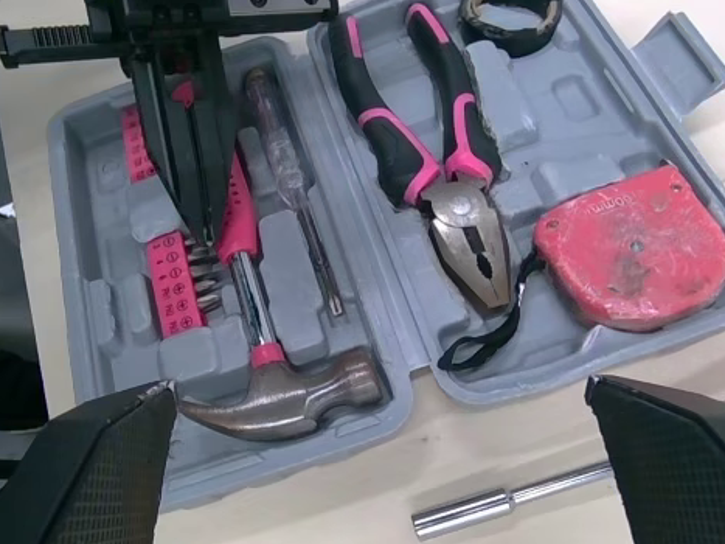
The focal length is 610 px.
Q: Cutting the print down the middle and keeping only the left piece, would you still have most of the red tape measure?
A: no
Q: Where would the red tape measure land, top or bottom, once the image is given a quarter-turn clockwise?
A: bottom
